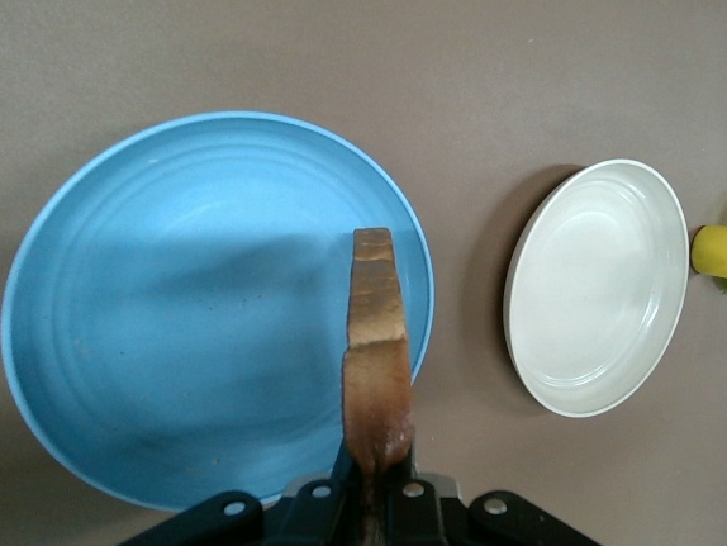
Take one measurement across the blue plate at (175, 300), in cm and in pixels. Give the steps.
Actual size ≈ 19.3 cm
Edges: (66, 466), (360, 151)
Apparent size = sqrt((360 - 66)^2 + (466 - 151)^2) = 431 px
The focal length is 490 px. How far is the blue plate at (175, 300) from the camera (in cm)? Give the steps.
Distance from the camera = focal length * actual size / apparent size = 490 * 19.3 / 431 = 21.9 cm
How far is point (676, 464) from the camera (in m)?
0.518
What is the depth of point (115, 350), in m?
0.225
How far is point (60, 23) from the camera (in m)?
0.202
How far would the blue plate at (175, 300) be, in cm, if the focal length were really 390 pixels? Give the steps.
Distance from the camera = focal length * actual size / apparent size = 390 * 19.3 / 431 = 17.5 cm
